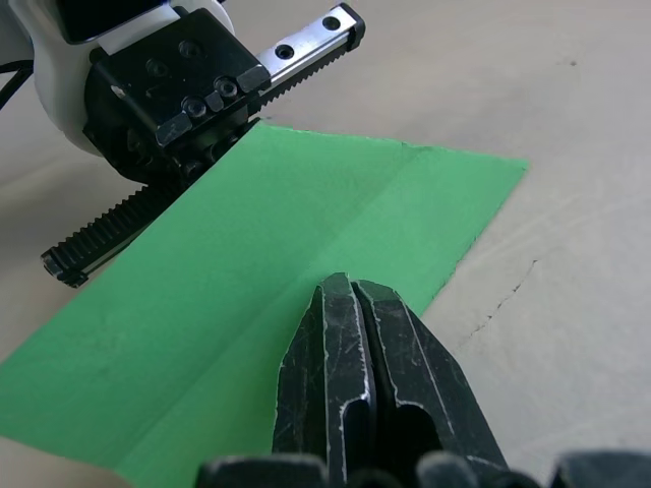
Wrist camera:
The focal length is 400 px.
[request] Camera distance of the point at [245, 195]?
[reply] About 0.119 metres.
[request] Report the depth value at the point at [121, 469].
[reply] Maybe 0.089 metres.
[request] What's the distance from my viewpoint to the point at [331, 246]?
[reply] Maybe 0.115 metres.
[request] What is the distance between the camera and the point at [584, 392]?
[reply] Close to 0.100 metres.
